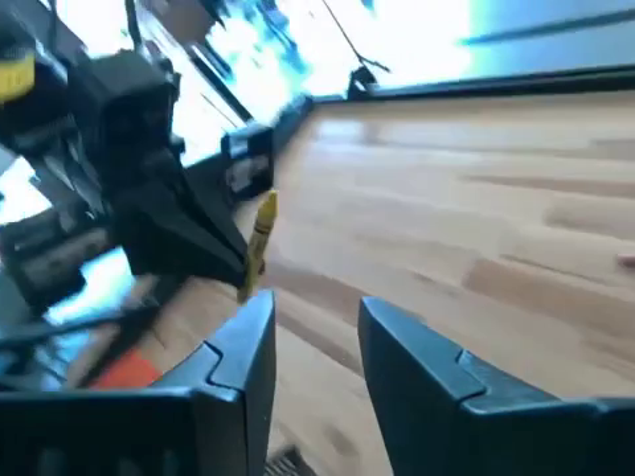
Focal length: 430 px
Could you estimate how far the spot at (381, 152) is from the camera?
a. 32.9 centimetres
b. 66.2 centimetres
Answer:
b.
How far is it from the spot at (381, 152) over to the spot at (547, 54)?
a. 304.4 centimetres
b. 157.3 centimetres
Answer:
b.
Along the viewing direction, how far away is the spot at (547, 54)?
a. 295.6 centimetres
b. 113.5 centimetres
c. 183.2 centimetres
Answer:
c.
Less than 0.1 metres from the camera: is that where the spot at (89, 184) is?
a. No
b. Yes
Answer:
a.
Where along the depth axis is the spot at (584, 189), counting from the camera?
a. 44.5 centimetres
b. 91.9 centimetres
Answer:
a.
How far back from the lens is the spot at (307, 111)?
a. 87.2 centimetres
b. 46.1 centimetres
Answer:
a.
